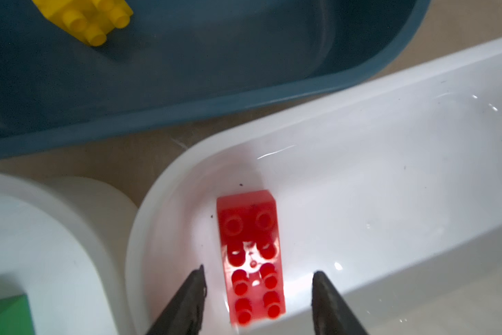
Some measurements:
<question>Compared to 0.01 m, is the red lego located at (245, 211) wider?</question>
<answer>Yes.</answer>
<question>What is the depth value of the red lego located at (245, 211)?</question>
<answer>124 mm.</answer>
